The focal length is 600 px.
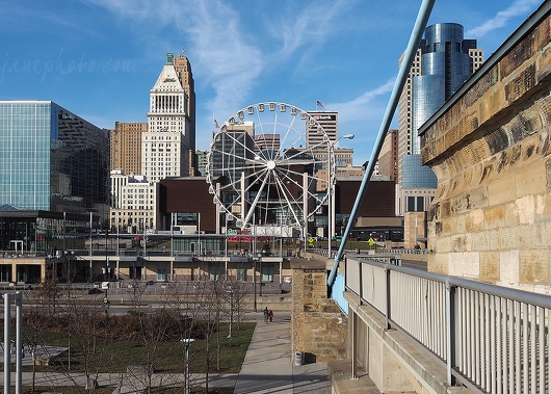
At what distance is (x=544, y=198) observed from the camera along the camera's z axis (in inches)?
169

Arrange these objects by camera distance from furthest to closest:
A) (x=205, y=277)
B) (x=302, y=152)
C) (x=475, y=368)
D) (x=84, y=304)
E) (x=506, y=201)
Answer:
(x=302, y=152), (x=205, y=277), (x=84, y=304), (x=506, y=201), (x=475, y=368)

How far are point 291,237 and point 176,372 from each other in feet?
175

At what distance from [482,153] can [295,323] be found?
68.3 ft

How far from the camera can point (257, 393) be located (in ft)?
70.4

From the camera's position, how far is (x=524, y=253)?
4.65 m

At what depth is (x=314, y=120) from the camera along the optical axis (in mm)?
62162

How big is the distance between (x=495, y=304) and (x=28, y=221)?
67.3 metres

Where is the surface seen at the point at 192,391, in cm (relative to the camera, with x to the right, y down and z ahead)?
(-293, 688, 2143)

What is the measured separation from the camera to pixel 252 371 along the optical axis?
81.4 feet

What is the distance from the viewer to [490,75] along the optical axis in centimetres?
514

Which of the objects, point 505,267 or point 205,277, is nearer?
point 505,267

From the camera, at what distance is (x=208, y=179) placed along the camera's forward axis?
2780 inches

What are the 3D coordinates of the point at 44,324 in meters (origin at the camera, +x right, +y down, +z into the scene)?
(-12.28, 6.78, 31.90)

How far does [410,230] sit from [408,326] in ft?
131

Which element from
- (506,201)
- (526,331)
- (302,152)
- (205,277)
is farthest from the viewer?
(302,152)

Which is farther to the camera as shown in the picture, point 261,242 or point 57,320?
point 261,242

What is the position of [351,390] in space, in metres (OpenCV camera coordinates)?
(1.04, 2.63, 8.26)

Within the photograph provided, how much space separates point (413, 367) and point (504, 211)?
1532 mm

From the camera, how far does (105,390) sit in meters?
21.3

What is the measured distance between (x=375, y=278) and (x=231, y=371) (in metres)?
19.1

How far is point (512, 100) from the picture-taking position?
4.55 m

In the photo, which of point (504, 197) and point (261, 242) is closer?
point (504, 197)
